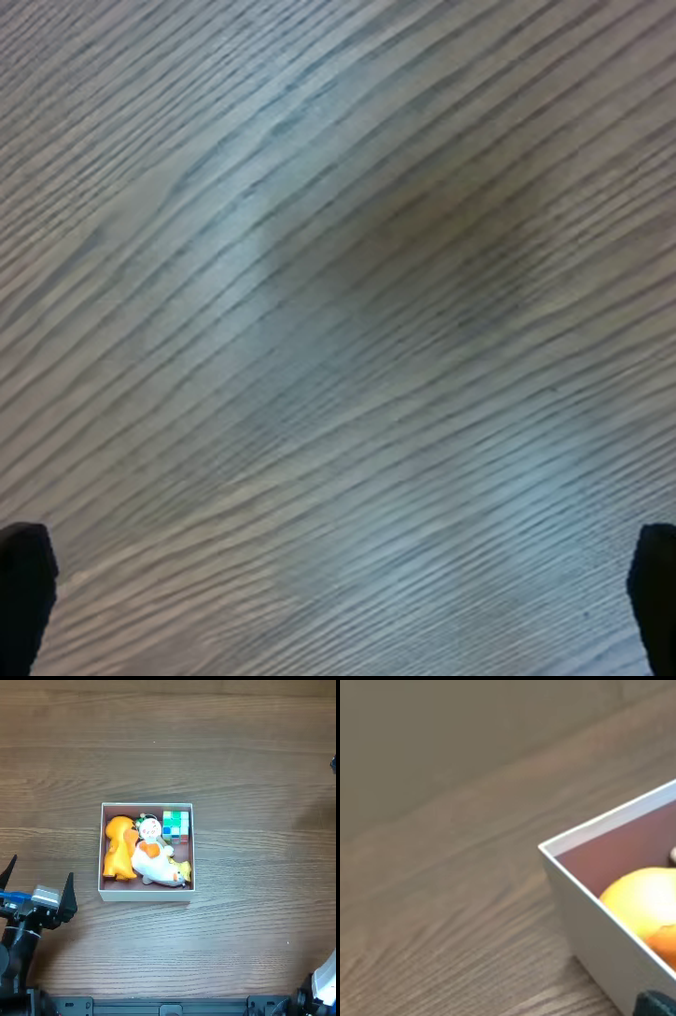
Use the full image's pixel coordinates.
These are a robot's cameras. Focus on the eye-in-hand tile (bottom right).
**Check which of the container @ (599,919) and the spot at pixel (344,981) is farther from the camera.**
spot at pixel (344,981)

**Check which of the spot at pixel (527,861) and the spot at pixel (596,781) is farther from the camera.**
spot at pixel (596,781)

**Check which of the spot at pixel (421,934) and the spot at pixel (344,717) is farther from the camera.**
spot at pixel (344,717)

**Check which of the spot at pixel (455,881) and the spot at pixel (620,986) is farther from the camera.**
spot at pixel (455,881)

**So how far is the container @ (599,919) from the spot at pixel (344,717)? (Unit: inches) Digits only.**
16.9

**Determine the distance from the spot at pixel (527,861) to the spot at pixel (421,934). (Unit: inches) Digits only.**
4.6

